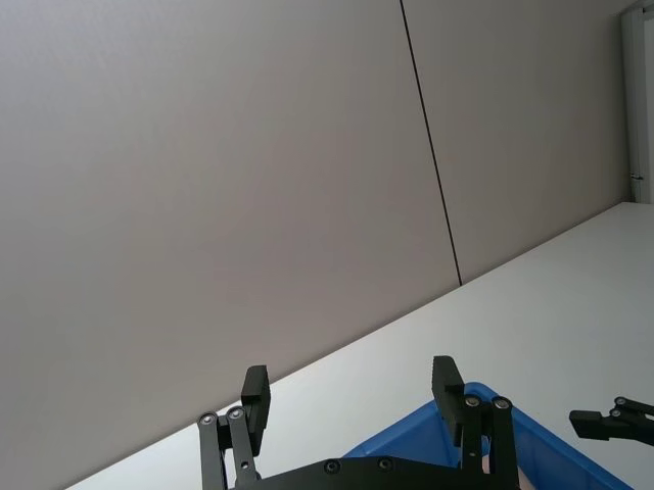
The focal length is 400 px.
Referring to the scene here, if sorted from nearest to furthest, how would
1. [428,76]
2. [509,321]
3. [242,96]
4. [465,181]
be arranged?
1. [242,96]
2. [509,321]
3. [428,76]
4. [465,181]

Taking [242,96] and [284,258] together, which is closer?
[242,96]

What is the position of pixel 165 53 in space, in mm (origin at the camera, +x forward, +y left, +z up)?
(460, 188, 214)

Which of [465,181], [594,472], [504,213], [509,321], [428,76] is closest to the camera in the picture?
[594,472]

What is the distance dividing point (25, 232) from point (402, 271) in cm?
49.5

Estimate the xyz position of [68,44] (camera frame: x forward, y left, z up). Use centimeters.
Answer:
(42.4, 27.6, 20.7)

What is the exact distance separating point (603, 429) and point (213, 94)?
1.615 feet

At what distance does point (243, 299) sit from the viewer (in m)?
0.547

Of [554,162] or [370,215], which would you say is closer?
[370,215]

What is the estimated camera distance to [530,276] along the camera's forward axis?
648 millimetres

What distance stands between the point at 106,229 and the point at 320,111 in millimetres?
304

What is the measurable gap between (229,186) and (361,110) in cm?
21.2

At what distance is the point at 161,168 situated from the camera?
47.9cm

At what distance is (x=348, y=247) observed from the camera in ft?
1.950

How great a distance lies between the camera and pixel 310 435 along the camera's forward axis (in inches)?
18.26

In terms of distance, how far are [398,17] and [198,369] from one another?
55.6cm

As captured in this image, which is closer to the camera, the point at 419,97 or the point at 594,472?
the point at 594,472

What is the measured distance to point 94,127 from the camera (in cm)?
44.5

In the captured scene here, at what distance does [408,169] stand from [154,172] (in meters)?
0.354

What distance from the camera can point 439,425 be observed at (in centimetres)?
35.7

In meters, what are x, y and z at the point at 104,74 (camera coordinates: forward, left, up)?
(0.440, 0.247, 0.182)

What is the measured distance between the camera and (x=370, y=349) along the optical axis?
0.583 metres

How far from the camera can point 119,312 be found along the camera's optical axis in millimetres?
488
